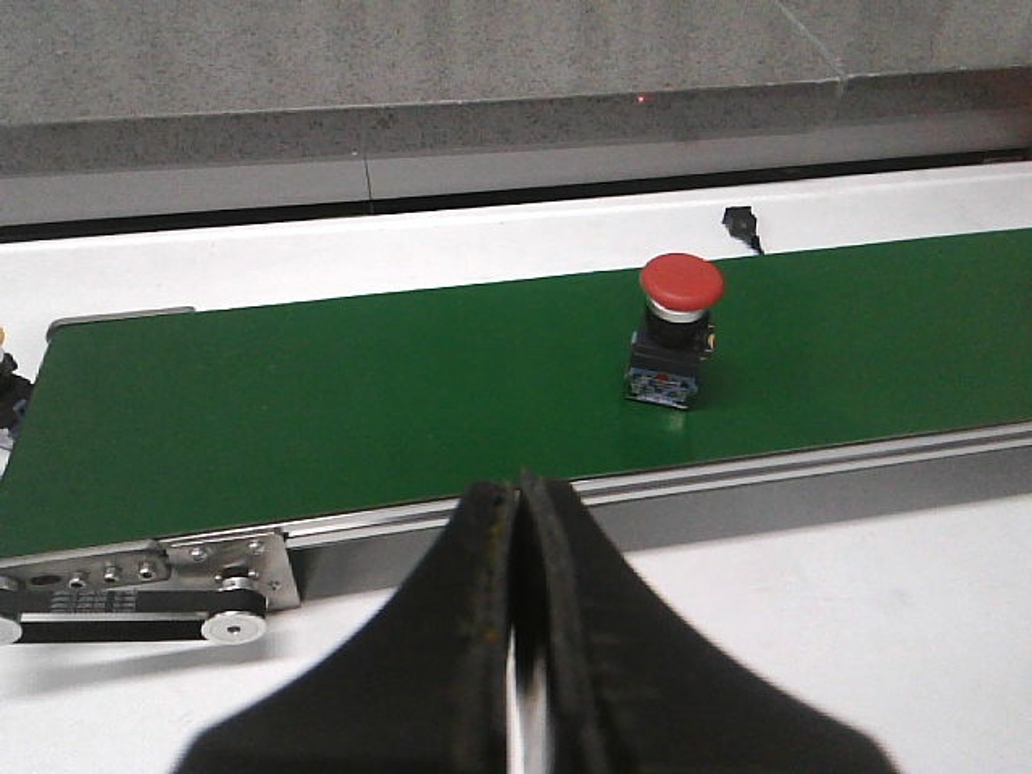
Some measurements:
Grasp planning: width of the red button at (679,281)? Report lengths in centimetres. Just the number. 3.6
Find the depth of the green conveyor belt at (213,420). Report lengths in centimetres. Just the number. 39.4
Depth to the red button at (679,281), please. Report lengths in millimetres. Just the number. 356
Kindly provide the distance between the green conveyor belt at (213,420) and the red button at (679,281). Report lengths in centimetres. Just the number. 23.6
